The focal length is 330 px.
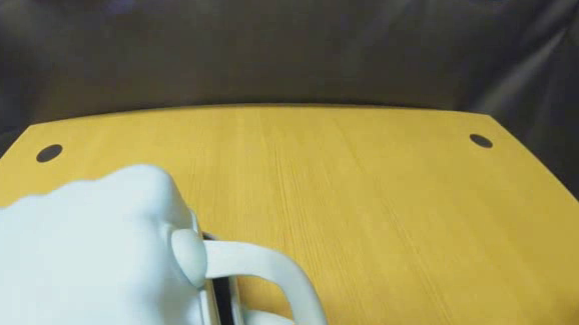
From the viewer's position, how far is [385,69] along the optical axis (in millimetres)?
585

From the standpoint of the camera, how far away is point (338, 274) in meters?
0.31

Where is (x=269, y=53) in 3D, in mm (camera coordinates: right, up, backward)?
(-38, 218, -534)

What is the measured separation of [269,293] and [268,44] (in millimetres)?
445

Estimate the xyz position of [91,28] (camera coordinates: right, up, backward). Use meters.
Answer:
(-0.345, 0.275, -0.431)

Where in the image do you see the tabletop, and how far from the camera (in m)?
(405,238), 0.354 m

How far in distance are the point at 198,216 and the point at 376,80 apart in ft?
1.45

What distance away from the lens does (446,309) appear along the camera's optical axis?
268 millimetres

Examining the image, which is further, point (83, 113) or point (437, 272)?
point (83, 113)

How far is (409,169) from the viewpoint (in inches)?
18.92

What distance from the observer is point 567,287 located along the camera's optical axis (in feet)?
0.93

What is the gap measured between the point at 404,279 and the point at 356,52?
0.45 metres

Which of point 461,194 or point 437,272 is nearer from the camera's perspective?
point 437,272

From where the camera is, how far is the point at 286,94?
0.60 meters

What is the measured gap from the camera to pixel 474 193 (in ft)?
1.45

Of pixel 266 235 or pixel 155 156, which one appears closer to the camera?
pixel 266 235

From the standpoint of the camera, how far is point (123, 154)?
1.557 feet

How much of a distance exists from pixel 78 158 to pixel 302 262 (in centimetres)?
42.3
